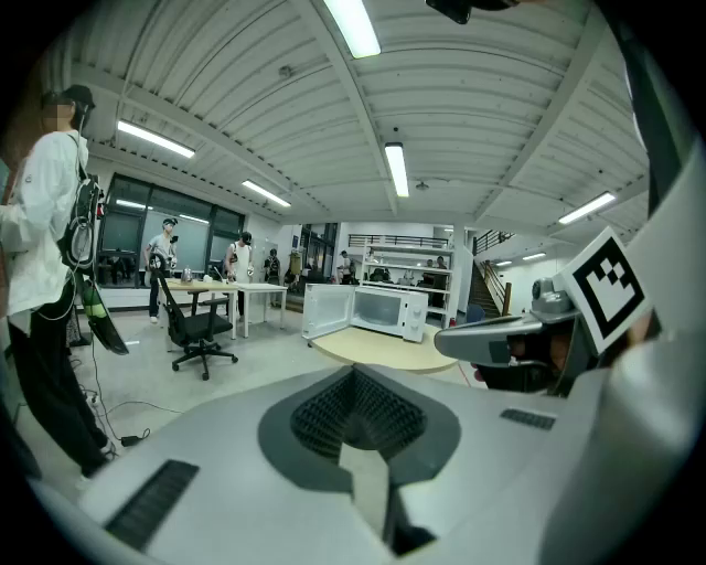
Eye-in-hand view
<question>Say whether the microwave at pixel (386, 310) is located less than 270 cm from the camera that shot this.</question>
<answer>yes</answer>
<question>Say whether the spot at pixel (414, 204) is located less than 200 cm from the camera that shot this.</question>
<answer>no</answer>
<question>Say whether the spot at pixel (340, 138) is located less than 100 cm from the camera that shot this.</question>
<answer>no</answer>
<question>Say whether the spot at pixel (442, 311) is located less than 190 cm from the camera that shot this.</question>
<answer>no</answer>
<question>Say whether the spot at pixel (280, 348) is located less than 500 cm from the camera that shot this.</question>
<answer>yes</answer>
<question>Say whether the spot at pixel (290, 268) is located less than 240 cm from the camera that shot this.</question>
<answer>no</answer>
